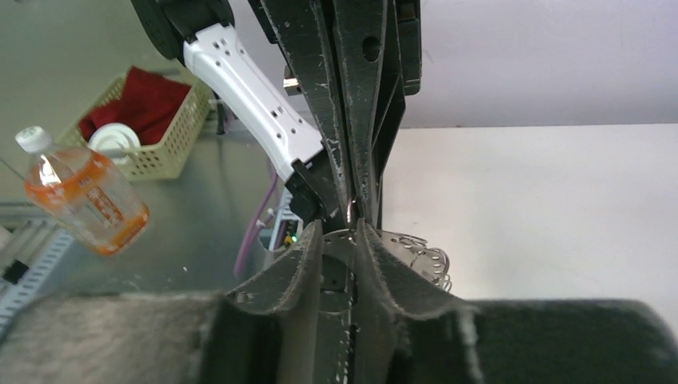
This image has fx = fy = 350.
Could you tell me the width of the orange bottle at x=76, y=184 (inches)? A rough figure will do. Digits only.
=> 4
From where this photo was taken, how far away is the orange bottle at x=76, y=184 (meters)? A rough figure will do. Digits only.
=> 0.44
